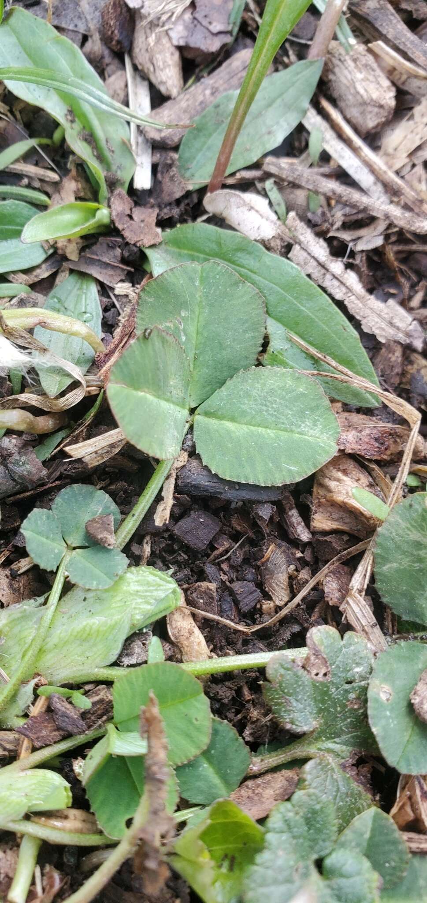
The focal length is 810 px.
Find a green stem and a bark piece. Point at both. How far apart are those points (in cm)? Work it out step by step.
Green stem: pixel (192, 666), depth ≈ 12.0 cm
Bark piece: pixel (220, 486), depth ≈ 13.1 cm
Gap across the image ≈ 2.6 cm
Depth gap = 13.1 - 12.0 = 1.1 cm
Straight-line distance = sqrt(gap across the image^2 + depth gap^2) = sqrt(2.6^2 + 1.1^2) = 2.8 cm
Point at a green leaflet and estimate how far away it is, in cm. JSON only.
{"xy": [277, 295], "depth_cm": 14.2}
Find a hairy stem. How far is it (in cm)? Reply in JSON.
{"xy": [142, 503], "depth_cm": 12.9}
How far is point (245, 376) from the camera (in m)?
0.132
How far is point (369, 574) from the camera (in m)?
0.133
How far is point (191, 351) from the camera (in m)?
0.132
